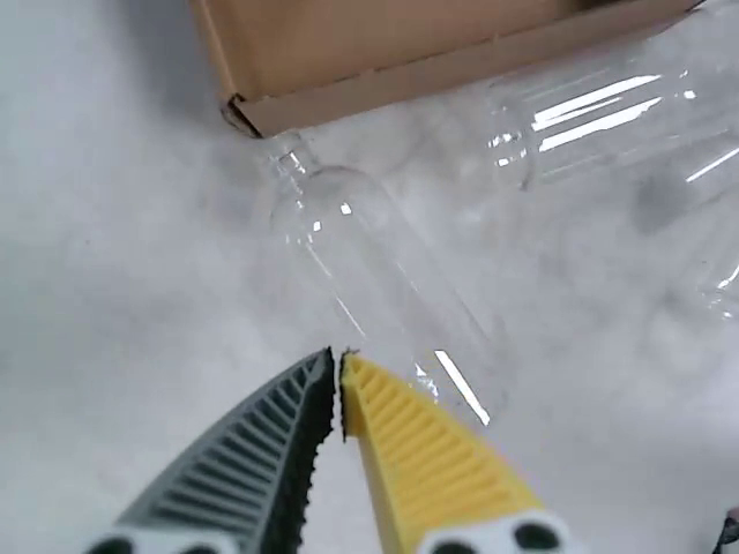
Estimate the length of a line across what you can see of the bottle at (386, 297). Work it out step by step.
Actual size ≈ 12.5 cm
Edge pixels: (276, 172), (492, 417)
Size in the image = sqrt((492 - 276)^2 + (417 - 172)^2) = 327 px
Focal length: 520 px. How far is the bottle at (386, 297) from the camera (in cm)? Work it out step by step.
Depth = focal length * actual size / size in the image = 520 * 12.5 / 327 = 19.9 cm
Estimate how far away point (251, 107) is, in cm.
14.6
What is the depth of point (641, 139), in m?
0.20
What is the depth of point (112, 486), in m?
0.20
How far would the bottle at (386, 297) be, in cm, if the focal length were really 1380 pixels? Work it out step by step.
Depth = focal length * actual size / size in the image = 1380 * 12.5 / 327 = 52.8 cm
